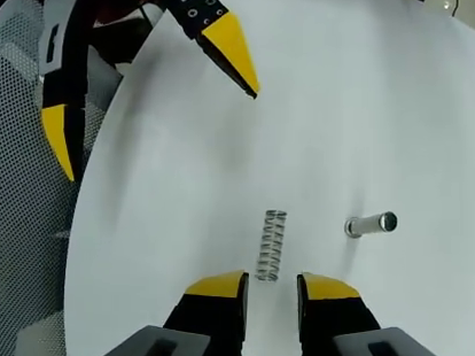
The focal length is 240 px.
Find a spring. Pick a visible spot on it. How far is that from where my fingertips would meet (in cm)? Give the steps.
Where the fingertips would meet: pixel (274, 280), depth: about 12.5 cm
Spring: pixel (274, 222), depth: about 17.6 cm
Ahead = object depth - fingertip depth = 17.6 - 12.5 = 5.1 cm
Right of the fingertips: about 0.1 cm
Down from the fingertips: about -2.3 cm
Total distance = sqrt(ahead^2 + right^2 + down^2) = sqrt(5.1^2 + 0.1^2 + (-2.3)^2) = 5.6 cm
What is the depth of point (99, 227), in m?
0.17
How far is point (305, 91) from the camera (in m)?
0.21
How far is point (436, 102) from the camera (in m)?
0.22
